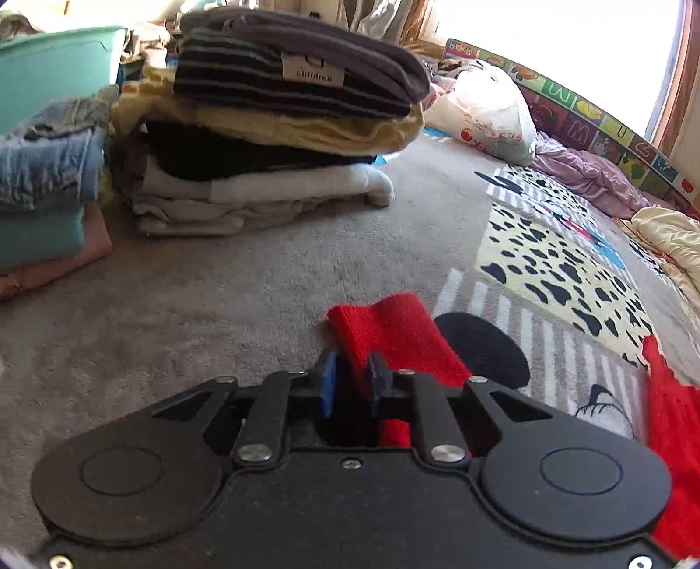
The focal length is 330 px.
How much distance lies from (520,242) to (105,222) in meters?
0.446

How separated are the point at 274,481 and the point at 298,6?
7.370 ft

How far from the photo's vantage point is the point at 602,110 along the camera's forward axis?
1.026 metres

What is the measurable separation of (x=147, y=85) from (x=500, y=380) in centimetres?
32.0

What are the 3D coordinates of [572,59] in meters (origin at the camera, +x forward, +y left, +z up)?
(1.045, -1.099, 1.107)

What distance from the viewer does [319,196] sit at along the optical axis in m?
0.274

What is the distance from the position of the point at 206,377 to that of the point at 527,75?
169.8cm

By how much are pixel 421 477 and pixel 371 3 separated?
1845 millimetres

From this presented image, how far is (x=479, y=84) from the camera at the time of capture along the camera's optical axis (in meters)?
0.886

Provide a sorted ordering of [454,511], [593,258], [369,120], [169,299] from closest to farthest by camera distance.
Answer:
1. [454,511]
2. [169,299]
3. [369,120]
4. [593,258]

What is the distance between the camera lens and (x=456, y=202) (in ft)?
1.371

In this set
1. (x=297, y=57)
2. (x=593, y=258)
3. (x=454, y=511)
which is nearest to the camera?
(x=454, y=511)

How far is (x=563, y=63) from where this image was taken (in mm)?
1081

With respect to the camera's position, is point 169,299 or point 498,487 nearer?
point 498,487

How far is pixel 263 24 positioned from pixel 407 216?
0.759ft

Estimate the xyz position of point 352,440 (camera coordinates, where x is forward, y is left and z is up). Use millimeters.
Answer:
(130, 0, -69)

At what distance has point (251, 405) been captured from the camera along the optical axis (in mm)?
77

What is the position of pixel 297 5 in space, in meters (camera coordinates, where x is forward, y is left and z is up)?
(1.440, 0.331, 1.694)

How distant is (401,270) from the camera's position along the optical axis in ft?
0.817

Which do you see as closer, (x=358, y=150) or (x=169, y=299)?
(x=169, y=299)

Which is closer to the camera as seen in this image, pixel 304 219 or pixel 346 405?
pixel 346 405

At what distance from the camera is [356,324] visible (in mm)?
171

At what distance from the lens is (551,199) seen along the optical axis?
66.8cm
